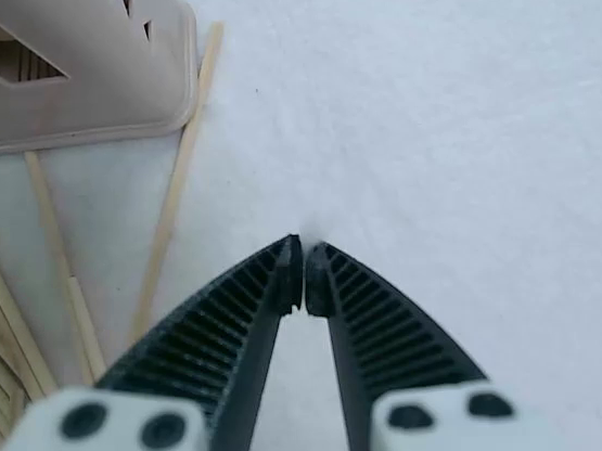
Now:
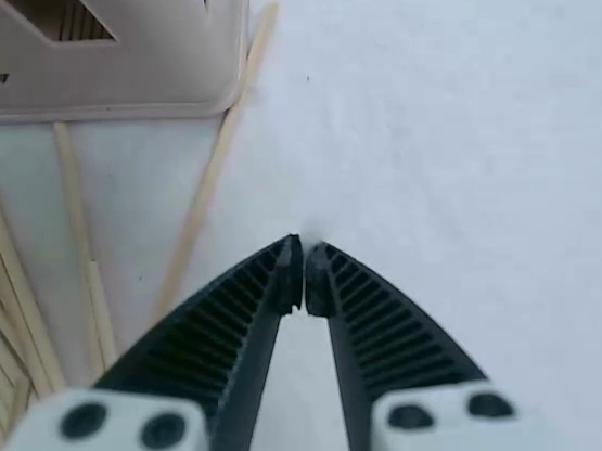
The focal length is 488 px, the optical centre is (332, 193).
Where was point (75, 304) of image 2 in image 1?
[60, 318]
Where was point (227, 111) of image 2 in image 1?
[183, 127]
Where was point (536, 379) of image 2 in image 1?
[485, 347]
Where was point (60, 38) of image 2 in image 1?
[19, 79]
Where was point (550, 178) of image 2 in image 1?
[485, 163]
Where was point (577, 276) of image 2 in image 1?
[515, 251]
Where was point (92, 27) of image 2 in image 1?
[47, 66]
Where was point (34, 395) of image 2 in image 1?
[30, 405]
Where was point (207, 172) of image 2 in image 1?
[171, 186]
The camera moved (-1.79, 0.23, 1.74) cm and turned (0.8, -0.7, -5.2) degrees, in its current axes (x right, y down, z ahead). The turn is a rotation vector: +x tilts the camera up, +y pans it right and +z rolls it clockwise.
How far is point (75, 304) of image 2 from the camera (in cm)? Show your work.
In image 1: (60, 318)
Lens distortion: small
Corrected for the turn = (60, 318) rotated by (-0.8, 0.7, 5.2) degrees = (56, 300)
Disparity in x = 56 - 75 = -19 px
Pixels from centre = 56 - 332 = -276 px
Depth = (focal length * move right - pixels from centre * move ahead) / disparity = (488 * (-1.79) - (-276) * 1.74) / (-19) = (-873.52 - (-480.24)) / (-19) = -393.28 / (-19) = 20.7 cm
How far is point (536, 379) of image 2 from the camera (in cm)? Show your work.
In image 1: (485, 347)
Lens distortion: small
Corrected for the turn = (485, 347) rotated by (-0.8, 0.7, 5.2) degrees = (477, 369)
Disparity in x = 477 - 536 = -59 px
Pixels from centre = 477 - 332 = 145 px
Depth = (focal length * move right - pixels from centre * move ahead) / disparity = (488 * (-1.79) - 145 * 1.74) / (-59) = (-873.52 - 252.3) / (-59) = -1125.82 / (-59) = 19.1 cm
